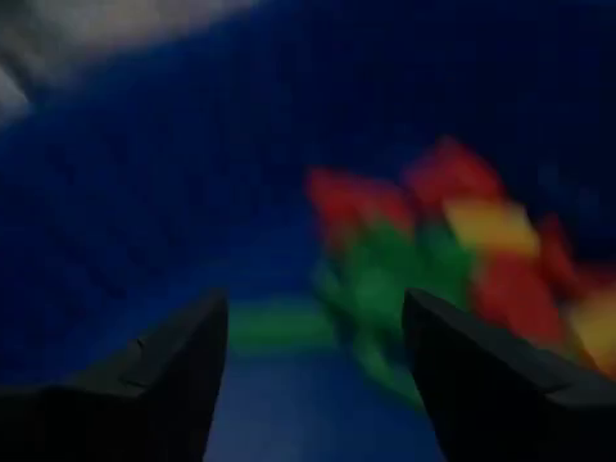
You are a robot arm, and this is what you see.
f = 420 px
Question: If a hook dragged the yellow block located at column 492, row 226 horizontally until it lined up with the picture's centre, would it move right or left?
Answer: left

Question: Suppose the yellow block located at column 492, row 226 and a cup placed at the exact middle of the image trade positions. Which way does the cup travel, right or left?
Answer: right

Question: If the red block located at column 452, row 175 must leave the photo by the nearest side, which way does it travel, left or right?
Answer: right

